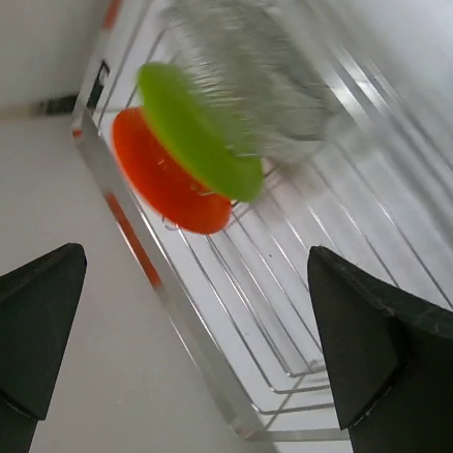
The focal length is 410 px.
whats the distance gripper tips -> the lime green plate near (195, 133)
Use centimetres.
17 centimetres
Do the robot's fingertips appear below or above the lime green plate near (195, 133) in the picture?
below
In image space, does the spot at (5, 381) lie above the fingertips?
no
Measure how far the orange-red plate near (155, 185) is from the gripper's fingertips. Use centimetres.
21 centimetres
